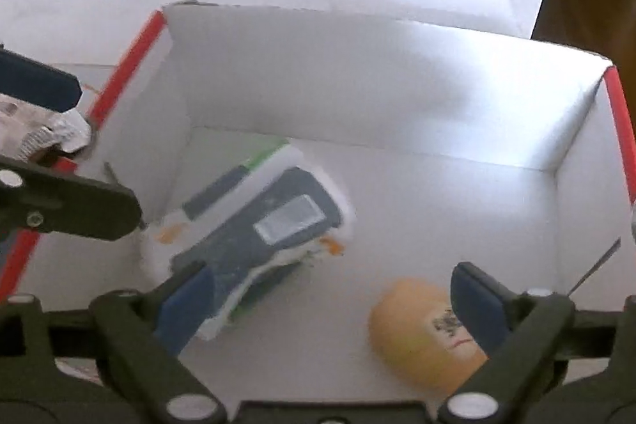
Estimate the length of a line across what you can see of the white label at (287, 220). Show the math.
True size: about 3.2 cm
Endpoints: (261, 237), (315, 204)
Size in pixels = sqrt((315 - 261)^2 + (237 - 204)^2) = 63 px
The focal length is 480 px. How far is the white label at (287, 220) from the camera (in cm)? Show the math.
Distance = focal length * true size / size in pixels = 480 * 3.2 / 63 = 24.4 cm
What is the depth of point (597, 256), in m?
0.224
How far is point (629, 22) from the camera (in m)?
1.764
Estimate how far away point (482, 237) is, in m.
0.295
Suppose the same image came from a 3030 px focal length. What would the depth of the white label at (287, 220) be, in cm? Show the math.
Distance = focal length * true size / size in pixels = 3030 * 3.2 / 63 = 153.9 cm
